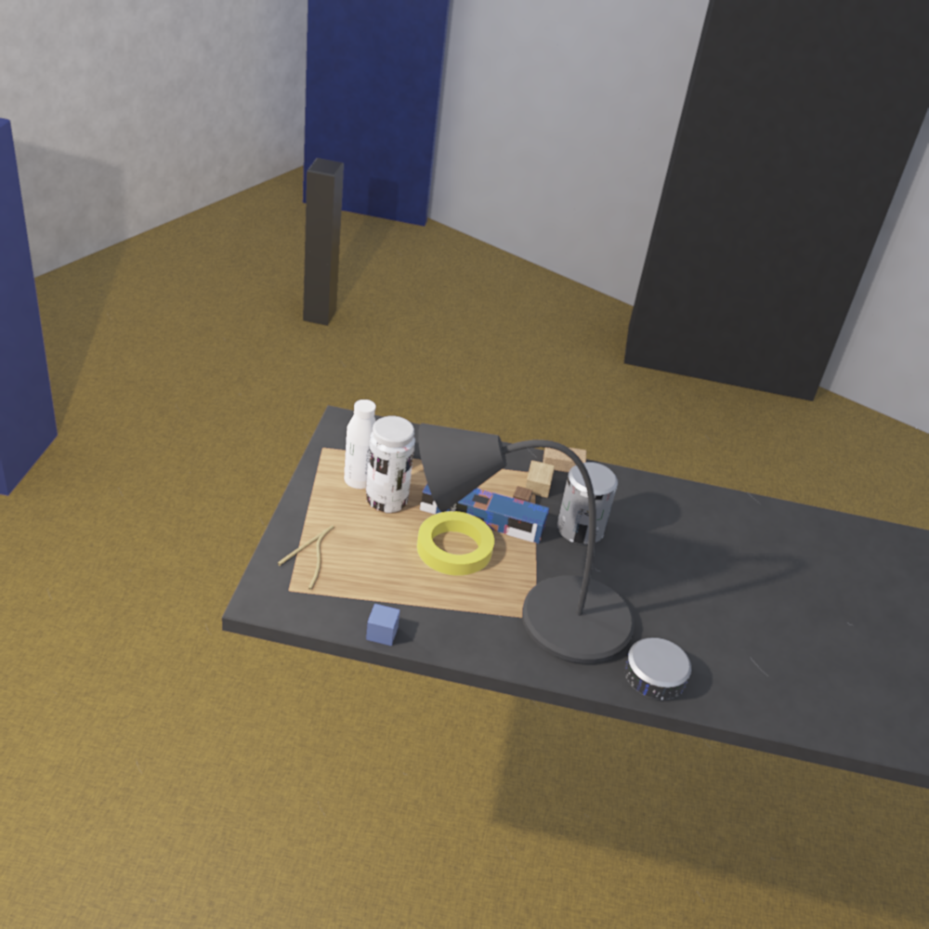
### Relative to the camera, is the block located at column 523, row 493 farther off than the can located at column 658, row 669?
yes

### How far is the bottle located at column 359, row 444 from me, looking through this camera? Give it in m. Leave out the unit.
1.66

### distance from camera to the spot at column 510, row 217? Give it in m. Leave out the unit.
4.16

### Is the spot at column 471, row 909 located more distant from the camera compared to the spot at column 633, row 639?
yes

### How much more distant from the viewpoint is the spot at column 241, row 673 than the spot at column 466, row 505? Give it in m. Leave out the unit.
0.84

